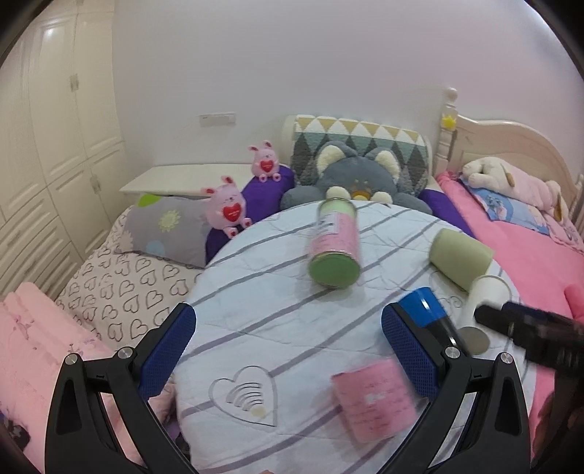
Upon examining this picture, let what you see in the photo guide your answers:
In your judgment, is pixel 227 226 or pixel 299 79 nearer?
pixel 227 226

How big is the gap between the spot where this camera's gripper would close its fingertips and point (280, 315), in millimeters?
138

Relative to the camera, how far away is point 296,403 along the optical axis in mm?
173

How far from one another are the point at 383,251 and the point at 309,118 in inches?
36.31

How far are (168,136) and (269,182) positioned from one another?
1019 mm

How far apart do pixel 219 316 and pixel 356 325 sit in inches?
6.41

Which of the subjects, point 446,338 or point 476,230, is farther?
point 476,230

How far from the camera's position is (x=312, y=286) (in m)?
0.292

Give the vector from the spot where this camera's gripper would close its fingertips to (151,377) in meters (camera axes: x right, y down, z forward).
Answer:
(-0.051, 0.017, -0.069)

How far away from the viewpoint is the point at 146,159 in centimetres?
146.2

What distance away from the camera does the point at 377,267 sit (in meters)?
0.320

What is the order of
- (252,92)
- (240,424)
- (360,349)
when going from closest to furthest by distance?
(240,424) < (360,349) < (252,92)

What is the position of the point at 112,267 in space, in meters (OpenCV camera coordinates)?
(-0.885, 0.139, 0.887)

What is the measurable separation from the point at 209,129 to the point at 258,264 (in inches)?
49.55

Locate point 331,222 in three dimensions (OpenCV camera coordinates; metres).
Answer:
(0.061, -0.024, 0.300)

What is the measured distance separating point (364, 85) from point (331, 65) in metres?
0.195

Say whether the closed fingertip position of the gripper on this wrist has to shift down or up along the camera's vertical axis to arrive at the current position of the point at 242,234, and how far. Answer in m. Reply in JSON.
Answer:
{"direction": "up", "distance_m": 0.044}

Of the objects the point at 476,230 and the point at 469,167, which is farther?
the point at 469,167

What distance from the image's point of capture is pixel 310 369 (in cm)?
20.3

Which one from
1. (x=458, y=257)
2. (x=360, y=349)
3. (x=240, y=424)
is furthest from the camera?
(x=458, y=257)

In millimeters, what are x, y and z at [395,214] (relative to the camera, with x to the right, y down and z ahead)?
(229, -53, 435)

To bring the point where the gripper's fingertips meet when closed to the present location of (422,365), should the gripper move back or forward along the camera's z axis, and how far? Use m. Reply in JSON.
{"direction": "back", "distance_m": 0.065}

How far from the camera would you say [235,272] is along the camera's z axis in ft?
1.017

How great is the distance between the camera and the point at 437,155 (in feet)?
3.225

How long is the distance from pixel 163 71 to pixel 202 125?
52.3 cm

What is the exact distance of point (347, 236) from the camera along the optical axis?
0.279 metres

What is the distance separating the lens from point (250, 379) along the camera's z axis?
0.632ft
